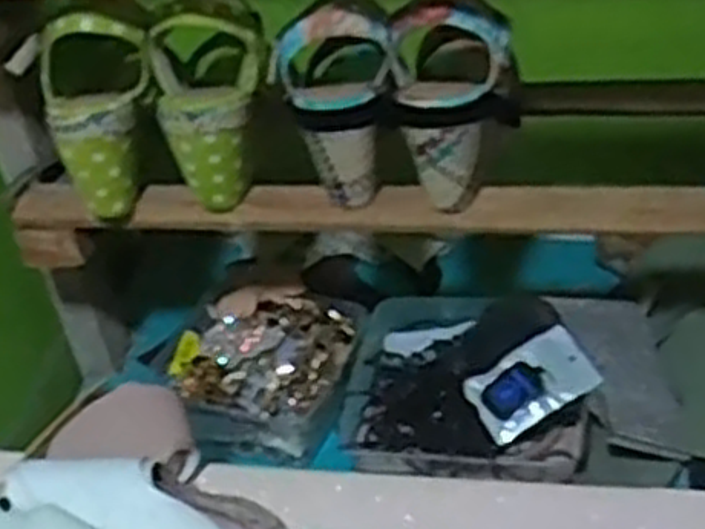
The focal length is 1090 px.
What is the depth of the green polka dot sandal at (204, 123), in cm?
78.0
